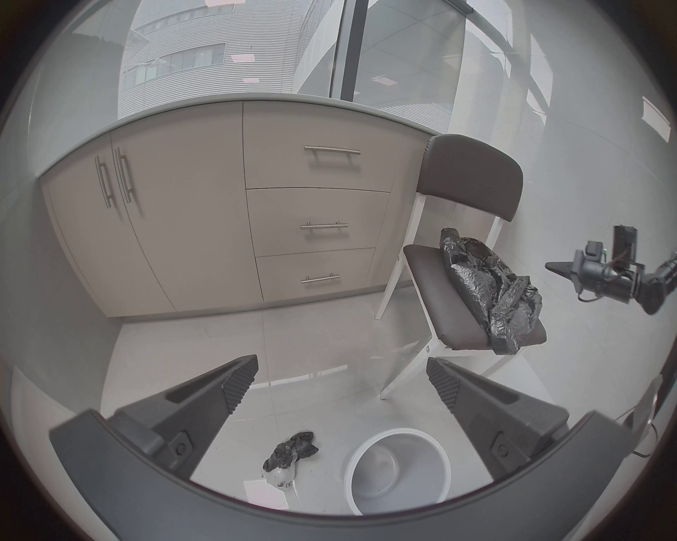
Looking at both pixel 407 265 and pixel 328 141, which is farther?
pixel 407 265

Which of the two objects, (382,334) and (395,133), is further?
(382,334)

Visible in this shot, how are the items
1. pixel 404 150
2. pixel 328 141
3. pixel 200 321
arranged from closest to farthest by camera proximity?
1. pixel 328 141
2. pixel 404 150
3. pixel 200 321

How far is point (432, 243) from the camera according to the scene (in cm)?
81.8

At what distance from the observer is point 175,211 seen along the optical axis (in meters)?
0.382

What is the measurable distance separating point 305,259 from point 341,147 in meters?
0.381

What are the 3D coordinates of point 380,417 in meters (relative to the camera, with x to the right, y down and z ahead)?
(0.145, 0.506, 0.514)

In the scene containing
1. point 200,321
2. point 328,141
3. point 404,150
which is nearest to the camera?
point 328,141

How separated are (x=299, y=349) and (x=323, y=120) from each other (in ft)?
2.508

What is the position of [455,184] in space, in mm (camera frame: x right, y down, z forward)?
(343, -256, 447)

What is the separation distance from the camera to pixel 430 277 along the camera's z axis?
0.424 meters

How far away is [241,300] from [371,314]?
1.945 ft

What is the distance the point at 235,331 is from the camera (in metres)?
0.691

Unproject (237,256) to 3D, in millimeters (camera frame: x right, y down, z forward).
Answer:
(-328, -47, 541)

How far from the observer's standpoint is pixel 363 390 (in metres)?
0.587

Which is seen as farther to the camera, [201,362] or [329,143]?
[201,362]

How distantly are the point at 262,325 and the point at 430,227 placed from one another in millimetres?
858

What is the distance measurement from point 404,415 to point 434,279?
509mm

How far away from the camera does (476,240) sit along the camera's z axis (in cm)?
55.2

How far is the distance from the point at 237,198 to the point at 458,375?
54.8cm

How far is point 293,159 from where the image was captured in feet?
1.379

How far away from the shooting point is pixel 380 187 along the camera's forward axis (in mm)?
551

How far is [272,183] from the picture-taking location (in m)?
0.442
